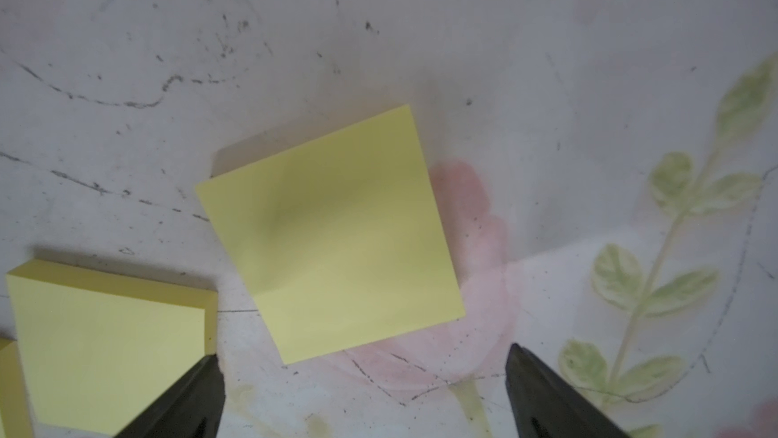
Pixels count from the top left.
Left or right: where is the outermost yellow sticky note at <332, 234> relative to the jaws?

Left.

Advance the TCP 5 centimetres along its approach direction: would it remain short of the outermost yellow sticky note at <332, 234>?

No.

In the wrist camera image, does the gripper need to move up or down to point straight at the outermost yellow sticky note at <332, 234>?

Up.

